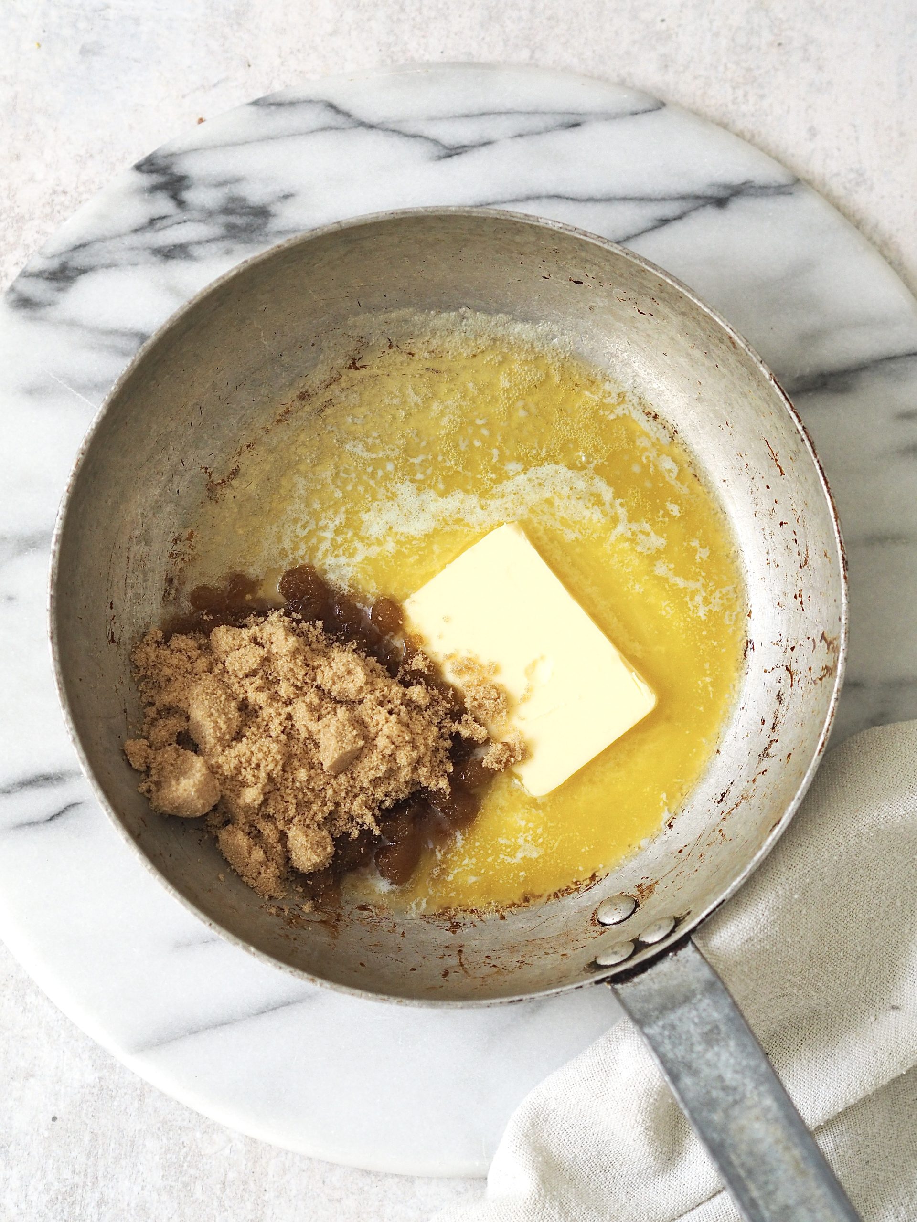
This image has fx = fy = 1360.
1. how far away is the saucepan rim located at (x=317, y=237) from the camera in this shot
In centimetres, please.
36.0 cm
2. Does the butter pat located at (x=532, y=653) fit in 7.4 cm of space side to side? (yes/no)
Yes
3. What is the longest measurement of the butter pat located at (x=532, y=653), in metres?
0.067 m
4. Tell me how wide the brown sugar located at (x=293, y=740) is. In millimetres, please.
101 mm
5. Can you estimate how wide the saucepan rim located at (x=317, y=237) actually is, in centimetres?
21.0 cm
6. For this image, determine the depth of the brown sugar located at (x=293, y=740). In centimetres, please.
36.7 cm
